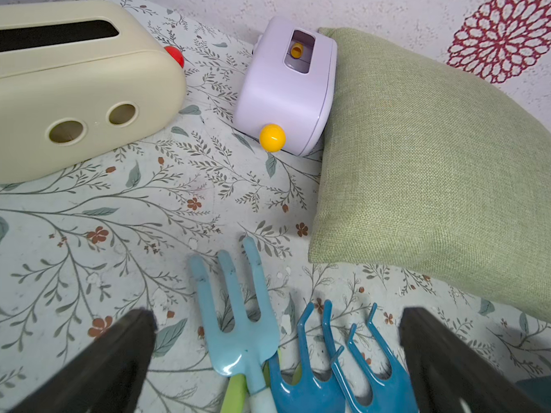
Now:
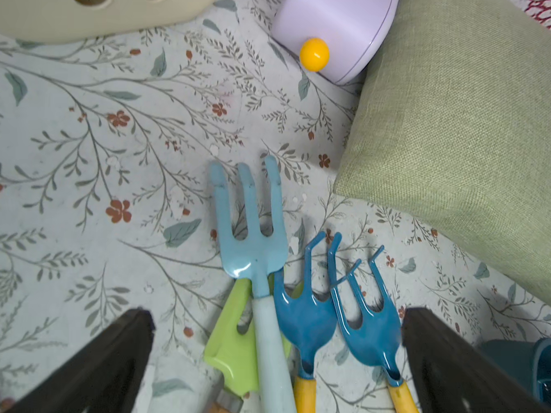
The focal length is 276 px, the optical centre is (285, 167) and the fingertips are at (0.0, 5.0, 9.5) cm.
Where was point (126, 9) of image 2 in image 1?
[99, 137]
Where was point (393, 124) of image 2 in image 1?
[351, 185]
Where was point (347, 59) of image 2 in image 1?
[302, 135]
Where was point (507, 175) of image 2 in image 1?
[463, 209]
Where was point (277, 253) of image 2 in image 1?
[268, 338]
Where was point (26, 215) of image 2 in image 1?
[5, 357]
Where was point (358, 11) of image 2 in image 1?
[302, 95]
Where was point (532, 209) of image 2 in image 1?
[499, 235]
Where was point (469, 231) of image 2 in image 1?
[450, 269]
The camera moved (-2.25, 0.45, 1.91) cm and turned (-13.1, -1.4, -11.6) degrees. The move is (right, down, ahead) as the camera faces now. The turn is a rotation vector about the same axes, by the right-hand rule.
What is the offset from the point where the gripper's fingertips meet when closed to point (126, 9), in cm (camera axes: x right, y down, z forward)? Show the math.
In image 1: (99, 137)
Lens distortion: small, but non-square pixels can throw off triangulation
Depth by eye ~ 22.9 cm
Right of the camera ~ -13.2 cm
Down from the camera ~ -12.3 cm
Offset = (right, down, depth) - fingertips = (-13.2, -12.3, 22.9) - (0.0, 5.0, 9.5) = (-13.2, -17.3, 13.4) cm
Between the fingers? no
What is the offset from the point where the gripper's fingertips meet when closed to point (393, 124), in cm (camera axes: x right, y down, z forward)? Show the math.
In image 1: (351, 185)
Lens distortion: small
Without the rotation = (351, 185) rotated by (13.1, 1.4, 11.6) degrees = (360, 136)
Shift in x = 360 - 393 = -33 px
Pixels from centre = 360 - 285 = 75 px
Depth = (focal length * move right - pixels from centre * move ahead) / shift = (276 * (-2.25) - 75 * 1.91) / (-33) = (-621 - 143.25) / (-33) = -764.25 / (-33) = 23.2 cm
Right of the camera ~ 9.2 cm
Down from the camera ~ -3.4 cm
Offset = (right, down, depth) - fingertips = (9.2, -3.4, 23.2) - (0.0, 5.0, 9.5) = (9.2, -8.4, 13.7) cm
Between the fingers? no
